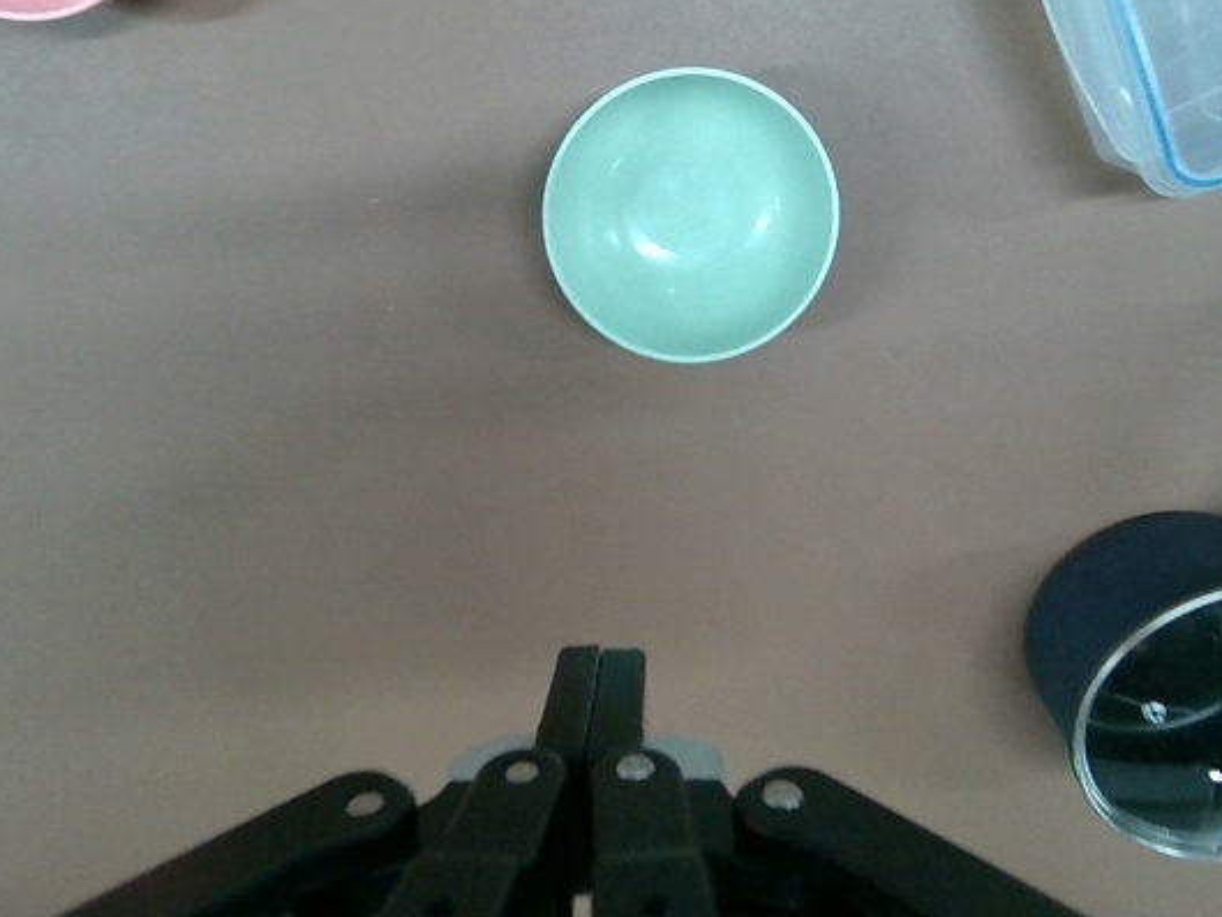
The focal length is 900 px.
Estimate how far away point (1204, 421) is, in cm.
49.1
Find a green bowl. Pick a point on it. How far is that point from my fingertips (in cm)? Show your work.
Where the fingertips would meet: at (602, 691), depth ≈ 16.4 cm
Green bowl: at (689, 199), depth ≈ 44.9 cm
Ahead = object depth - fingertip depth = 44.9 - 16.4 = 28.5 cm
Right of the fingertips ≈ 2.5 cm
Down from the fingertips ≈ -14.3 cm
Distance = √(ahead² + right² + down²) = √(28.5² + 2.5² + (-14.3)²) = 32.0 cm
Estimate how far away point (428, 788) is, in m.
0.580
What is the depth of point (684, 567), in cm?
52.6
